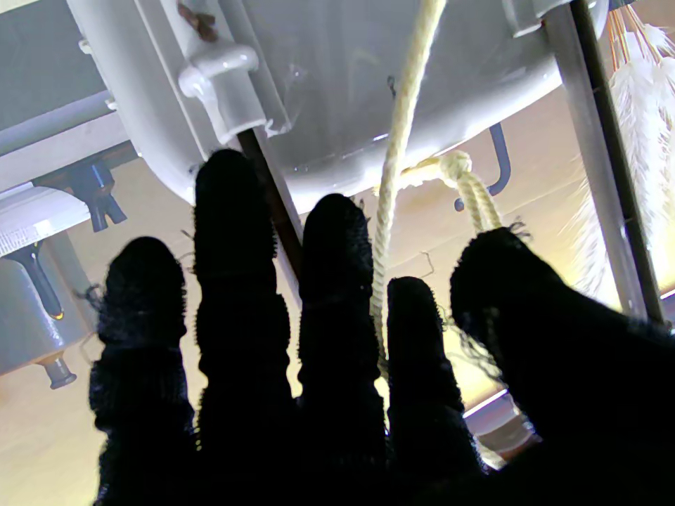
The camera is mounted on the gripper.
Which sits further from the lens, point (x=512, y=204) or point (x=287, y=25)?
Point (x=512, y=204)

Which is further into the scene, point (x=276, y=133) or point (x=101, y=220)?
Point (x=101, y=220)

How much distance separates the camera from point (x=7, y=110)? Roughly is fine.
Approximately 31 cm

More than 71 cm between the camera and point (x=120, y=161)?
No

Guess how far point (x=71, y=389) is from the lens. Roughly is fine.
Approximately 29 cm

